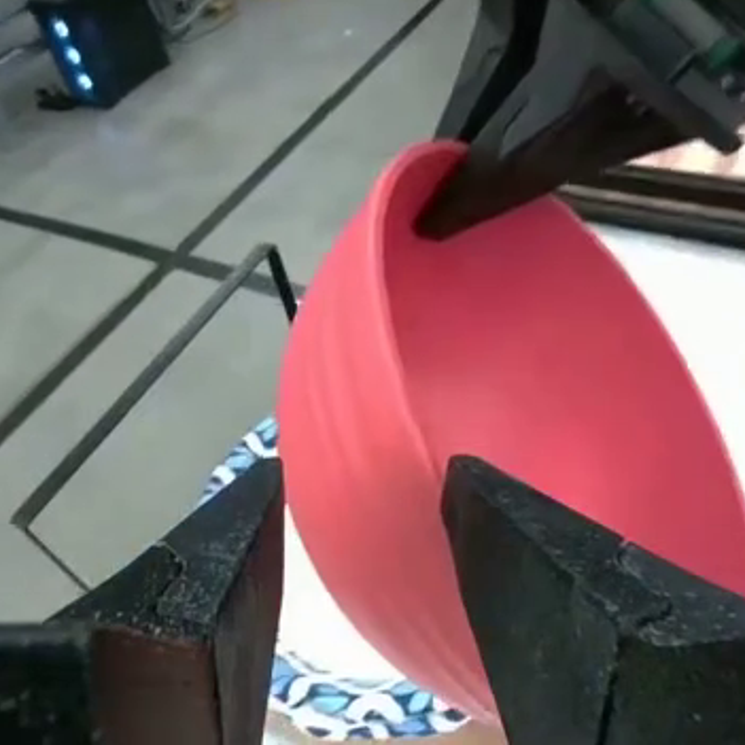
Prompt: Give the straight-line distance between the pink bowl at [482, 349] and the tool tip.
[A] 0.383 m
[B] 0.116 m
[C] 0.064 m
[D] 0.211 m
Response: B

